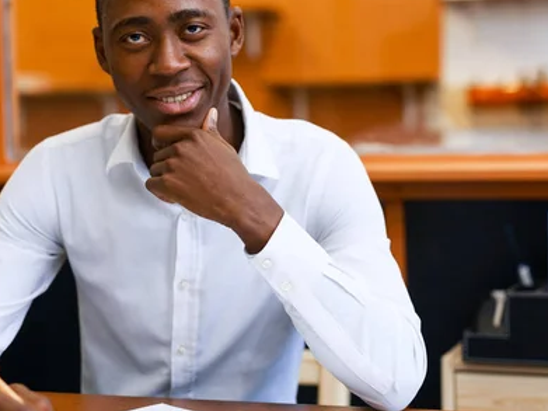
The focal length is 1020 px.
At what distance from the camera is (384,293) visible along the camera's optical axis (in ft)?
4.56

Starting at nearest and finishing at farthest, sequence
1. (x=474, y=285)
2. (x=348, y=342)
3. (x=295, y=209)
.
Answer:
(x=348, y=342), (x=295, y=209), (x=474, y=285)

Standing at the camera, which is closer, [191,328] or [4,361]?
[191,328]

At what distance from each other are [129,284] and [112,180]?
0.17 meters

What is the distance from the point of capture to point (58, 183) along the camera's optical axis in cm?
163

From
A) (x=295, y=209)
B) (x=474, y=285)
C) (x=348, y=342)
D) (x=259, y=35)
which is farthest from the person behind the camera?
(x=259, y=35)

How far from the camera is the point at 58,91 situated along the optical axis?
440 cm

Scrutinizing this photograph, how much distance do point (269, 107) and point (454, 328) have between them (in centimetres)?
233

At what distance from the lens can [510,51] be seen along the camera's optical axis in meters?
5.24

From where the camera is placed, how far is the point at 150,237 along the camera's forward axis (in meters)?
1.58

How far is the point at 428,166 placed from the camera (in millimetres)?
2709

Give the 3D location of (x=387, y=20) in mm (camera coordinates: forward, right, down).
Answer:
(4864, 541, -882)

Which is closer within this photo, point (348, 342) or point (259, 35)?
point (348, 342)

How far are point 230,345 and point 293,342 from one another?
0.11 meters

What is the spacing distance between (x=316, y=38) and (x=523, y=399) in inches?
120

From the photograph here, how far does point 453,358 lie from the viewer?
7.62 ft

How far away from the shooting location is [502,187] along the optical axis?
8.47ft

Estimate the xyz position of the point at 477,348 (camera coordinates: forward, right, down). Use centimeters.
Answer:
(225, 45, 32)

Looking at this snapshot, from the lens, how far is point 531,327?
7.29 feet

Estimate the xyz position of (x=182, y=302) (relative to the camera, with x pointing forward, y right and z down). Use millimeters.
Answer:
(1535, -138, 146)

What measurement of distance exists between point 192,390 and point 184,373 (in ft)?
0.11

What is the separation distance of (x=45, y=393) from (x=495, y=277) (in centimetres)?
155

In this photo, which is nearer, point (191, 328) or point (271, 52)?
point (191, 328)
